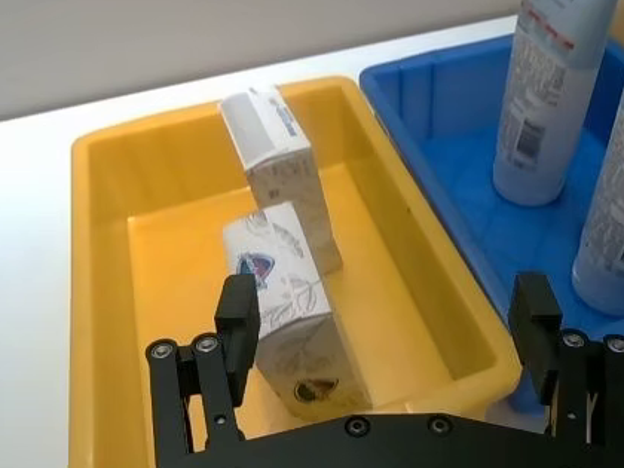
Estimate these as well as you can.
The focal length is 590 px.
Along the viewing direction, how far away is pixel x=563, y=143 (mm)?
342 mm
How far off is pixel x=98, y=153 from whoever took this picture (mm)?
388 mm
checking depth order, pixel x=202, y=34 or pixel x=216, y=242 nearer the camera?
pixel x=216, y=242
From the camera's point of view, is pixel x=180, y=406 or pixel x=195, y=141 farther away?
pixel x=195, y=141
At what distance from the camera does pixel x=569, y=113 appear (mm)?
322 mm
How much distance lies between pixel x=195, y=141 and pixel x=202, y=34, point to point (mm)?
137 mm
